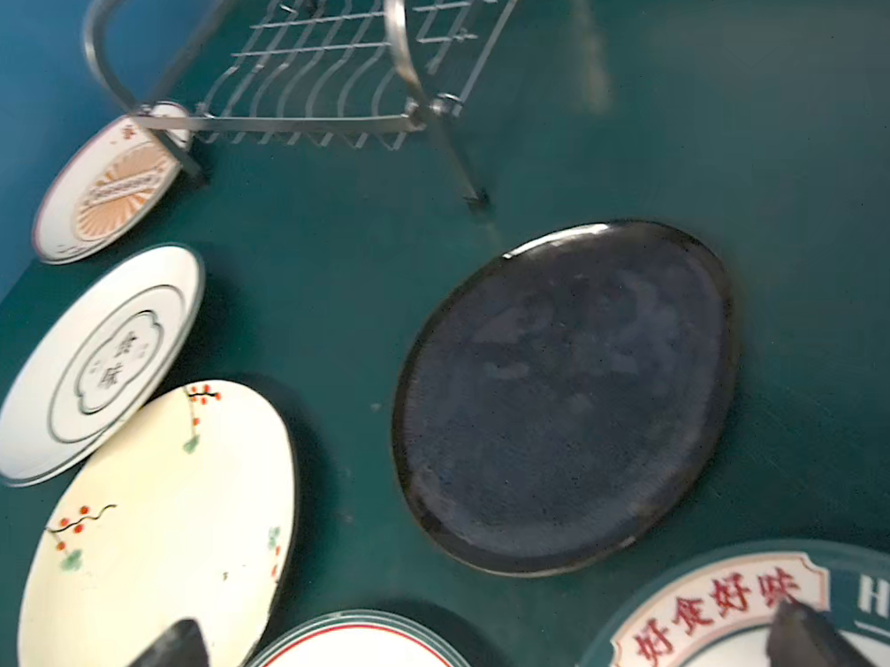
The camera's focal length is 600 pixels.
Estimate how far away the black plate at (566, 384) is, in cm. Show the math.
Real size ≈ 17.9 cm
Edge pixels: (393, 418), (735, 380)
Apparent size = √((735 − 393)² + (418 − 380)²) = 344 px
Depth = focal length × real size / apparent size = 600 × 17.9 / 344 = 31.2 cm
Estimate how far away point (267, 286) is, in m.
0.46
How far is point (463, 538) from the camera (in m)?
0.29
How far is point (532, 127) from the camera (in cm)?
43.8
